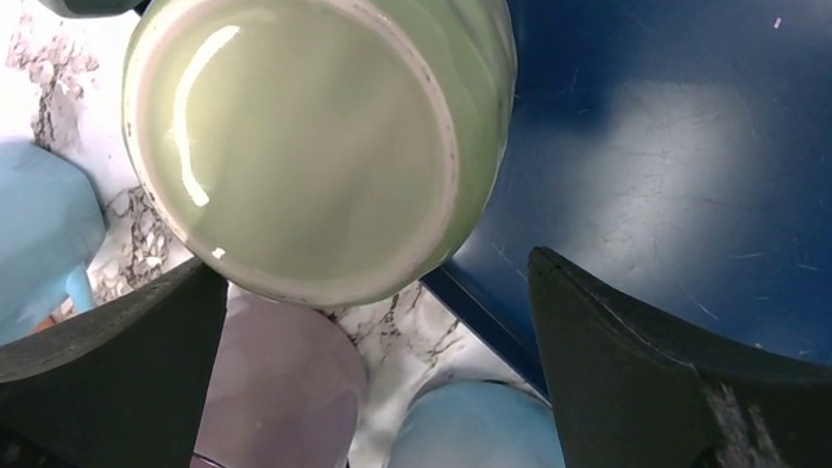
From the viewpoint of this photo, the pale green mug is 9 centimetres away.
